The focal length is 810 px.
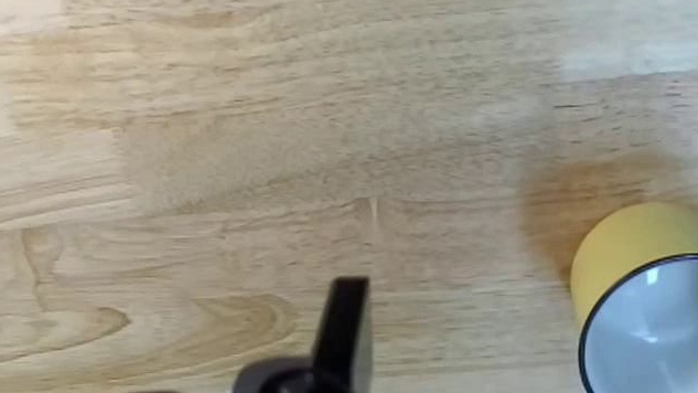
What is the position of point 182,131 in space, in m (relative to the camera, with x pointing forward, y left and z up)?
(0.432, 0.085, 0.033)

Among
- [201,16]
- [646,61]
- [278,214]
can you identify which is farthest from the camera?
[278,214]

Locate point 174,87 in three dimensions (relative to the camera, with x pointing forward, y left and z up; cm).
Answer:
(42.5, 8.7, 5.5)

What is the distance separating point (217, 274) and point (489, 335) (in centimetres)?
15.4

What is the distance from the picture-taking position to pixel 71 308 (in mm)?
477

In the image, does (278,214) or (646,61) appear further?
(278,214)

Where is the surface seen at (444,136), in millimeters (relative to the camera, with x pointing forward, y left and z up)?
(411, -49, 31)

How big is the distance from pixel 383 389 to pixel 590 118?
193 mm

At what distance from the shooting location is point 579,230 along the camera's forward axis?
417 millimetres

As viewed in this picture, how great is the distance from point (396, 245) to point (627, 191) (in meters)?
0.125

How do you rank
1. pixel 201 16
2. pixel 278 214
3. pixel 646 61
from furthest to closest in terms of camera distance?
pixel 278 214
pixel 201 16
pixel 646 61

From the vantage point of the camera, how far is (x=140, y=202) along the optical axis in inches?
17.68

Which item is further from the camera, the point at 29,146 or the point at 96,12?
the point at 29,146

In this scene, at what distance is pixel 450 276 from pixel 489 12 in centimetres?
14.1

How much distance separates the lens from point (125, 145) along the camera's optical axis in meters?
0.439

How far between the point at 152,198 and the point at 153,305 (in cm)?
6.4

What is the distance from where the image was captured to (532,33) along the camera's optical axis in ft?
1.274

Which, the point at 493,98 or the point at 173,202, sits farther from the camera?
the point at 173,202

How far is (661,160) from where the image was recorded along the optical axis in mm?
398

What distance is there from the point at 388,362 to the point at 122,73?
0.688 ft

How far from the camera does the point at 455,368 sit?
1.486 feet

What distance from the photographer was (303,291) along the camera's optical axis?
451mm

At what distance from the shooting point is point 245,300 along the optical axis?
0.459 metres
